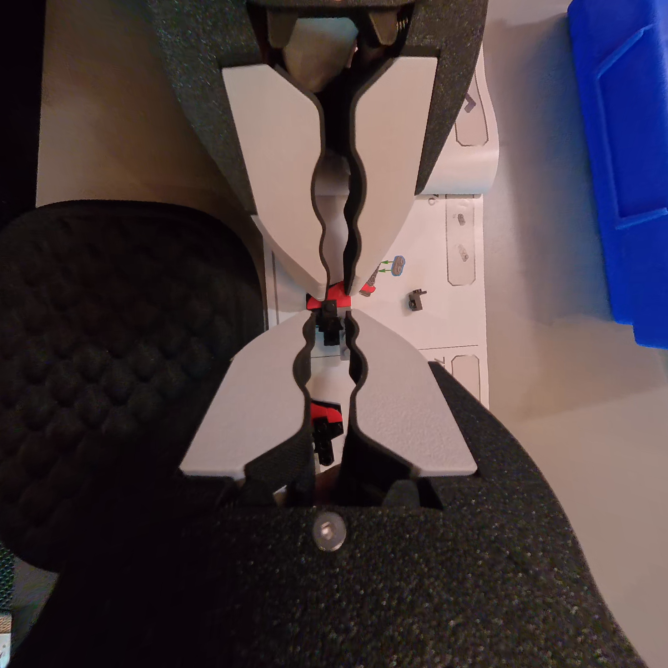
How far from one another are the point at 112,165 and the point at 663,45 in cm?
25.4

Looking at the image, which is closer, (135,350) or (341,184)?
(135,350)

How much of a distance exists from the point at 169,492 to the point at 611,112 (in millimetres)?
234

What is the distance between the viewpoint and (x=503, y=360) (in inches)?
6.83

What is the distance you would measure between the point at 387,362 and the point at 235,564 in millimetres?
64

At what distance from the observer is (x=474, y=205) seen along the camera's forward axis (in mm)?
166

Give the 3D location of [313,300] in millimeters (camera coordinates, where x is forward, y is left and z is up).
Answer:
(155, 11, 18)

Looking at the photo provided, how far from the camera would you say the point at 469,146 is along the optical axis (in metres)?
0.151

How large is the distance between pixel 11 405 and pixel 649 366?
0.352 meters

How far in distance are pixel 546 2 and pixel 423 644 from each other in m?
0.288

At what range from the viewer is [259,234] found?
0.157m

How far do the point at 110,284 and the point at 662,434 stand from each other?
332 millimetres

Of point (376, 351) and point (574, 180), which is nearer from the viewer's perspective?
point (376, 351)

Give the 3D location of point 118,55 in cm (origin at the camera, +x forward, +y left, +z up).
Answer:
(14.5, 11.0, 14.2)

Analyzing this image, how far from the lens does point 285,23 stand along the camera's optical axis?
75mm

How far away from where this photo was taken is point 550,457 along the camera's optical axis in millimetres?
179

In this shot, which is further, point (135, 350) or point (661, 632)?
point (661, 632)

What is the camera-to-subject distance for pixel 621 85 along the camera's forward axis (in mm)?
133

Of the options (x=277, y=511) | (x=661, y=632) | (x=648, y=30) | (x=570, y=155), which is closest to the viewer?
(x=277, y=511)

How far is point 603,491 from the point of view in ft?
0.603

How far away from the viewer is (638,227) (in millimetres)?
139

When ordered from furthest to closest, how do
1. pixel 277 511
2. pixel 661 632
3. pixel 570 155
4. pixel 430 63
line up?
pixel 661 632 > pixel 570 155 > pixel 430 63 > pixel 277 511

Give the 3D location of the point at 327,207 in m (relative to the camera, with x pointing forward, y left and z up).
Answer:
(0.158, 0.004, 0.070)
